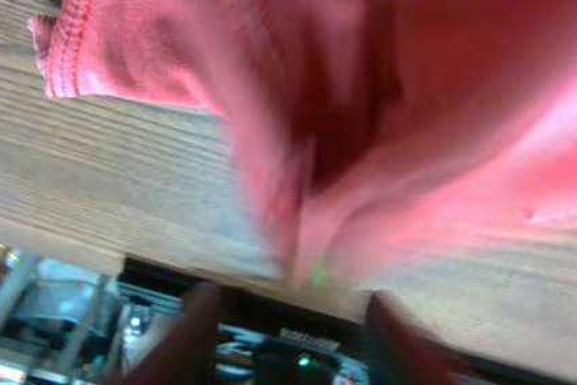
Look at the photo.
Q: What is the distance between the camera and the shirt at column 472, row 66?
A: It's roughly 13.3 cm from the lens.
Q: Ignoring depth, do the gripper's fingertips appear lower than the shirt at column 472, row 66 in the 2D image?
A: Yes.
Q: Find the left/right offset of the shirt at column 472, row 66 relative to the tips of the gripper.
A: 5.4 cm to the right, more or less.
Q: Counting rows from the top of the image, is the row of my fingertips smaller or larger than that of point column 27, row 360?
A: The row number is smaller for the fingertips.
